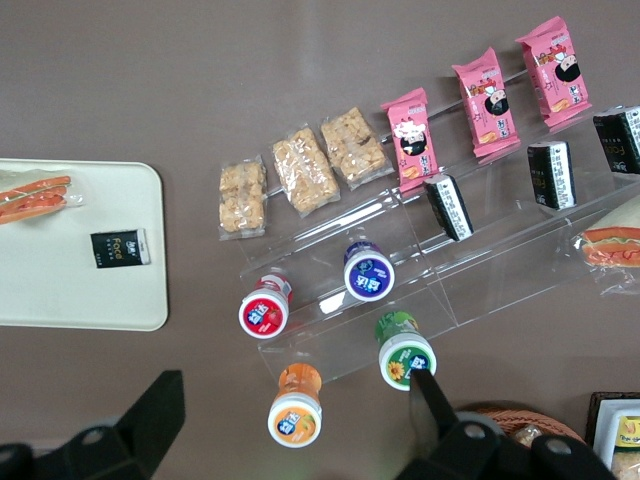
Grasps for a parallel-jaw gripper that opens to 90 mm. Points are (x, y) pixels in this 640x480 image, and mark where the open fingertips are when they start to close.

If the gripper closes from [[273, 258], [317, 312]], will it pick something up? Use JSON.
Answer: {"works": false, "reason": "slips"}

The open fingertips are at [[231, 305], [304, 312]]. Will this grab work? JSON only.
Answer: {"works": true}

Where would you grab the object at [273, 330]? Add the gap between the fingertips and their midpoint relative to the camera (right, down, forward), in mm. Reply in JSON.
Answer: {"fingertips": [[238, 293], [295, 319]], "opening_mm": 75, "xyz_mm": [-68, 79, 462]}

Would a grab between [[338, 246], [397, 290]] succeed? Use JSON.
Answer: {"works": true}

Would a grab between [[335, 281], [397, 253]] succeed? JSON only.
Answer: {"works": true}

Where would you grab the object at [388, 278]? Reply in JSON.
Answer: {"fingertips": [[337, 280], [398, 260]]}

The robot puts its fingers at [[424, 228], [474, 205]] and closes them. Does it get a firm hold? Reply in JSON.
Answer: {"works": true}

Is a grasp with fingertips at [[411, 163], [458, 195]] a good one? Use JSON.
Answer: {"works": false, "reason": "finger_hits_object"}

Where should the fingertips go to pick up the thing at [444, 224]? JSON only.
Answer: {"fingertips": [[425, 214], [465, 198]]}

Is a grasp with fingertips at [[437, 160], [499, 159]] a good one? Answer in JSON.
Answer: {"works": false, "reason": "off_balance"}

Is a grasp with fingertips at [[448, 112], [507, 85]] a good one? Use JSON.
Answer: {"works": true}

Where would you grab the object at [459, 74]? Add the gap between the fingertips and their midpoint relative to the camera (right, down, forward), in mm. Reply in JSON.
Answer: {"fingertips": [[450, 125], [511, 98]], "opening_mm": 87, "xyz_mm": [209, -172, 513]}

